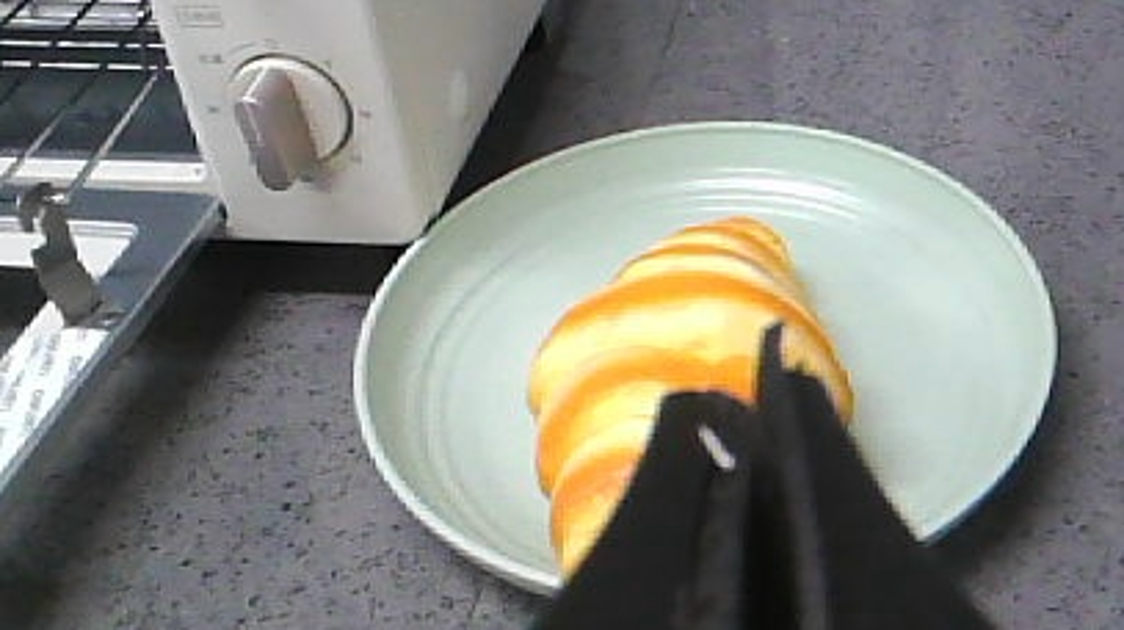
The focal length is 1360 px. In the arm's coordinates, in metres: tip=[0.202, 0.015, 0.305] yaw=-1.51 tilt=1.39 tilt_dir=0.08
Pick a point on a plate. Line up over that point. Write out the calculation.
Plate: pixel (929, 294)
Spot straight below the gripper: below the image
Gap right in the image ≈ 0.042 m
Gap up in the image ≈ 0.246 m
Image right, in the arm's axes = (cos(yaw), sin(yaw)) = (cos(-1.51), sin(-1.51)) = (0.061, -0.998)
Image up, in the arm's axes = (-sin(yaw), cos(yaw)) = (0.998, 0.061)
Move = gap right × image right + gap up × image up = 0.042 × (0.061, -0.998) + 0.246 × (0.998, 0.061) = (0.248, -0.027) m
Target = tip + move = (0.202, 0.015) + (0.248, -0.027) = (0.450, -0.012) m
Length of the move = √(0.248² + (-0.027)²) = 0.249 m
Lined up to begin with (within 0.02 m)? 0.249 ≥ 0.02, so no
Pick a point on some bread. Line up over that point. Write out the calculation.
Bread: pixel (677, 321)
Spot straight below the gripper: below the image
Gap right in the image ≈ -0.026 m
Gap up in the image ≈ 0.175 m
Image right, in the arm's axes = (cos(yaw), sin(yaw)) = (cos(-1.51), sin(-1.51)) = (0.061, -0.998)
Image up, in the arm's axes = (-sin(yaw), cos(yaw)) = (0.998, 0.061)
Move = gap right × image right + gap up × image up = -0.026 × (0.061, -0.998) + 0.175 × (0.998, 0.061) = (0.173, 0.037) m
Target = tip + move = (0.202, 0.015) + (0.173, 0.037) = (0.375, 0.052) m
Length of the move = √(0.173² + 0.037²) = 0.177 m
Lined up to begin with (within 0.02 m)? 0.177 ≥ 0.02, so no
